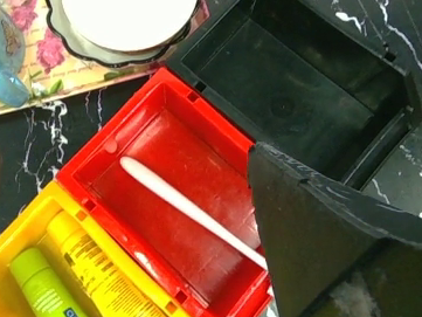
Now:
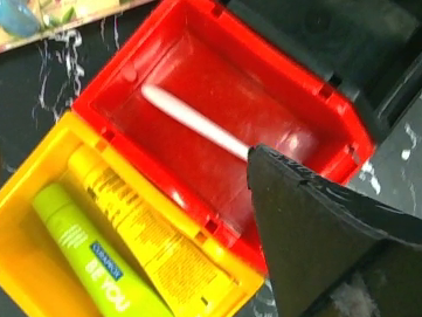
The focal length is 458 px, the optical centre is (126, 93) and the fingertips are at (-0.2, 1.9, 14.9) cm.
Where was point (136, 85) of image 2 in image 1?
[115, 157]
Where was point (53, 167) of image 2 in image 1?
[32, 233]
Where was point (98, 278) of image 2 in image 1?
out of view
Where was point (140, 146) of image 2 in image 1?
[117, 217]
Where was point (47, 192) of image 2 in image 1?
[25, 256]
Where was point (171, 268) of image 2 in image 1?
out of view
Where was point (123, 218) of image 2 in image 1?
[97, 284]
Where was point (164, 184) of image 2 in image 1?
[137, 253]
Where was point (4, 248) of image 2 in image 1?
out of view
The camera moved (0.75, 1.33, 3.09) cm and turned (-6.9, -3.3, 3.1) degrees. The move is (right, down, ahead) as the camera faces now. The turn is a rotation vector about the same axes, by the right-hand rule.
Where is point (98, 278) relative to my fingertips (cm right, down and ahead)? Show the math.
In image 1: out of view, so can't triangulate
Estimated depth ≈ 32.9 cm
Right of the camera = (x − centre x) × depth / focal length = (98 − 126) × 32.9 / 458 = -2.0 cm
Down from the camera = (y − centre y) × depth / focal length = (278 − 93) × 32.9 / 458 = 13.3 cm
Offset = (right, down, depth) − fingertips = (-2.0, 13.3, 32.9) − (-0.2, 1.9, 14.9) = (-1.8, 11.4, 18.0) cm
Between the fingers? no
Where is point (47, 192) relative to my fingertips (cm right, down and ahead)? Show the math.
In image 1: (25, 256)
Lens distortion: small
With the camera's turn undone = (25, 256) rotated by (6.9, 3.3, -3.1) degrees = (62, 199)
Parallax in x = 62 − 47 = 15 px
Pixels from centre = 62 − 126 = -64 px
Depth = (focal length × move right − pixels from centre × move ahead) / parallax = (458 × 0.75 − (-64) × 3.09) / 15 = (343.5 − (-197.76)) / 15 = 541.26 / 15 = 36.1 cm
Right of the camera = (x − centre x) × depth / focal length = (47 − 126) × 36.1 / 458 = -6.2 cm
Down from the camera = (y − centre y) × depth / focal length = (192 − 93) × 36.1 / 458 = 7.8 cm
Offset = (right, down, depth) − fingertips = (-6.2, 7.8, 36.1) − (-0.2, 1.9, 14.9) = (-6.0, 5.9, 21.2) cm
Between the fingers? no
